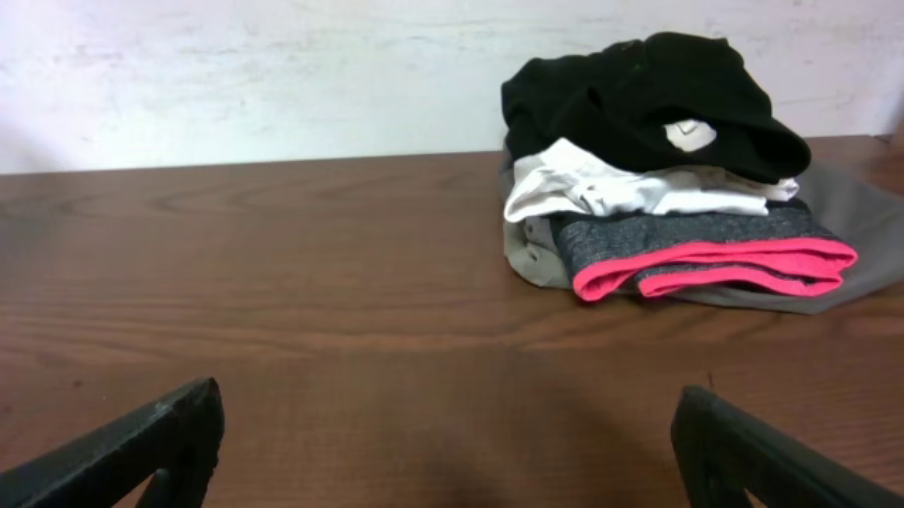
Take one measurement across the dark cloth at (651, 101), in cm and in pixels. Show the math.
Physical span ≈ 22.9 cm
Endpoints: (501, 89), (770, 112)
Apparent span = √((770 − 501)² + (112 − 89)²) = 270 px
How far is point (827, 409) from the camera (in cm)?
26.0
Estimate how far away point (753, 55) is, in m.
0.529
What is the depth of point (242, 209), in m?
0.497
